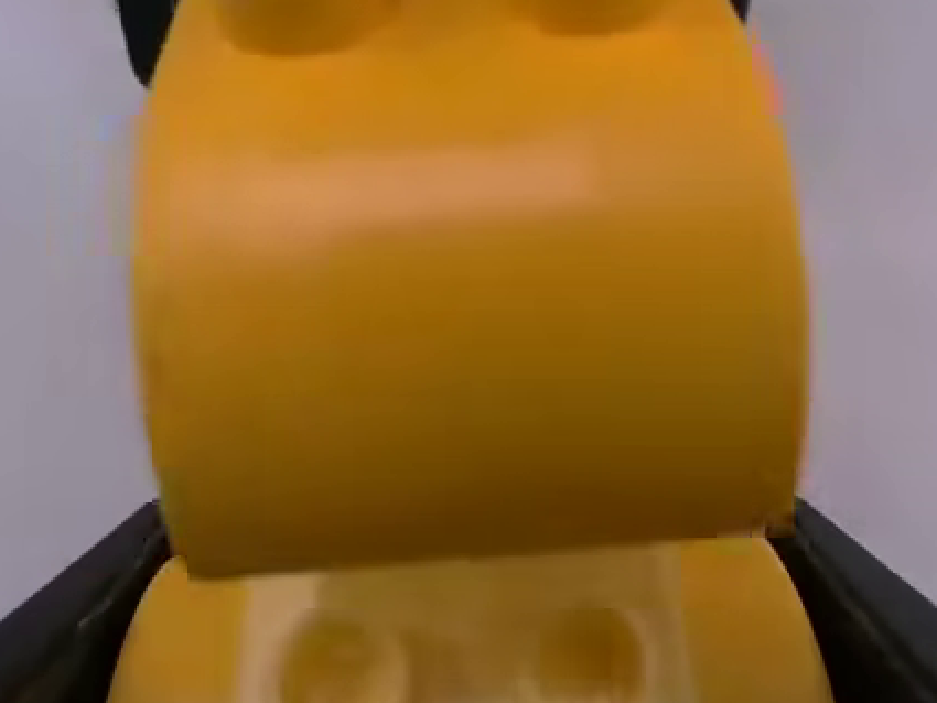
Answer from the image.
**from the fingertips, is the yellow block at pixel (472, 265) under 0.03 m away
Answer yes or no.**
No

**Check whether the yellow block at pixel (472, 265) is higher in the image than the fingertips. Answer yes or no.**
Yes

